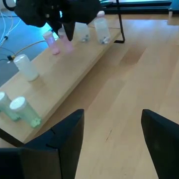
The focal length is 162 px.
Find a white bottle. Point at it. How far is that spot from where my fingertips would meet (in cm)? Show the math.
Where the fingertips would meet: pixel (112, 119), depth: about 11.0 cm
White bottle: pixel (27, 67), depth: about 38.2 cm
Forward = object depth - fingertip depth = 38.2 - 11.0 = 27.2 cm
Right of the fingertips: about -17.9 cm
Down from the fingertips: about -7.5 cm
Straight-line distance = sqrt(forward^2 + right^2 + down^2) = sqrt(27.2^2 + (-17.9)^2 + (-7.5)^2) = 33.4 cm
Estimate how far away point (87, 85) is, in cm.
41.0
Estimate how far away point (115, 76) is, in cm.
41.0
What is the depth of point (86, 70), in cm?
38.5
